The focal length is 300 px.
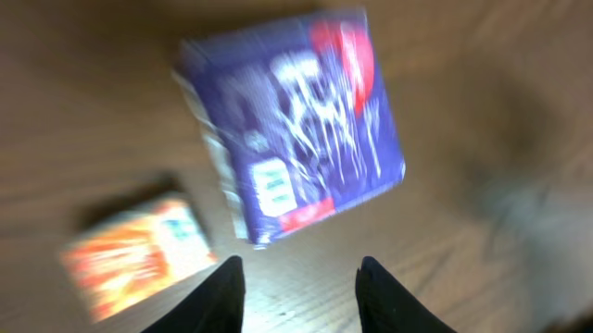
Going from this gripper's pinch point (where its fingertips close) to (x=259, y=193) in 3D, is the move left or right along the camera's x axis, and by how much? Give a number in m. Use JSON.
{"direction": "left", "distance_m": 0.022}

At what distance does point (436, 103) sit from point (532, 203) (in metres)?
0.178

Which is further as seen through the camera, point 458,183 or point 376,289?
point 458,183

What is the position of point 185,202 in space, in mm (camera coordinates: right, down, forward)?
(-81, 25, 214)

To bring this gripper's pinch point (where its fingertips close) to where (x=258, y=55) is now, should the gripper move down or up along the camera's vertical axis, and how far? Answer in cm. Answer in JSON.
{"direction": "up", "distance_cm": 9.6}

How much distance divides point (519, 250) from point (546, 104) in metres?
0.167

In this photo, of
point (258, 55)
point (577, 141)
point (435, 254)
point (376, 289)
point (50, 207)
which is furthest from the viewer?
point (577, 141)

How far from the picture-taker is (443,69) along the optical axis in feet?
0.925

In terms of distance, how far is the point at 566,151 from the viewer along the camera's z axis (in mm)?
352

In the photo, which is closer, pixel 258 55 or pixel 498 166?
pixel 258 55

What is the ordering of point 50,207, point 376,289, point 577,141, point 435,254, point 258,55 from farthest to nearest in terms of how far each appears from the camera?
point 577,141 > point 435,254 > point 50,207 > point 258,55 > point 376,289

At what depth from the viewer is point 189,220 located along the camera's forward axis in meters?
0.204

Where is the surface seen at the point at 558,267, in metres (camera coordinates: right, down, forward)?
(0.316, 0.123, 0.363)

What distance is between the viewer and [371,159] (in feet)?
0.654

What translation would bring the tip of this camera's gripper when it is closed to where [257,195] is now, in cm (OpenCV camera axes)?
(-2.3, -1.7, 7.9)

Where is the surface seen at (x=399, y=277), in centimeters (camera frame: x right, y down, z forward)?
(9.5, 10.4, 28.4)

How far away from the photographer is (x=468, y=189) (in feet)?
0.998

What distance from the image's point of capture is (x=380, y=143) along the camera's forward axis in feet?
0.660

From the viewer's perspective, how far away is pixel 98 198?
0.644 ft

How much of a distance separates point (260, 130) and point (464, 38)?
23.9cm

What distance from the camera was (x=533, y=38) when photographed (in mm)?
319

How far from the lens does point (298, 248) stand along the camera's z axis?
0.247 metres

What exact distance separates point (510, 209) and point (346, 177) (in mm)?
245

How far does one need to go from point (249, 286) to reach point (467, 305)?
238 millimetres

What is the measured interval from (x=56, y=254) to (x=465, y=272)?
0.356 m

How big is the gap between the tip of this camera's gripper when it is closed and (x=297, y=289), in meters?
0.168

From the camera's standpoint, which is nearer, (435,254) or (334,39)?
(334,39)
